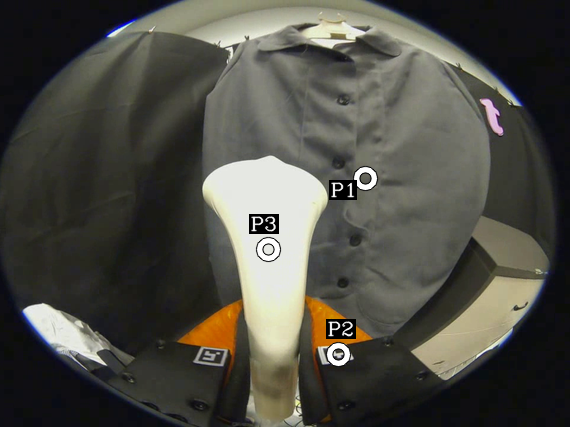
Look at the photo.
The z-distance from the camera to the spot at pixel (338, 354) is 0.061 m.
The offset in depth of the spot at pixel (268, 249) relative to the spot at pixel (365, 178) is -0.075 m.
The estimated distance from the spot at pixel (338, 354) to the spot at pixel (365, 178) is 0.184 m.
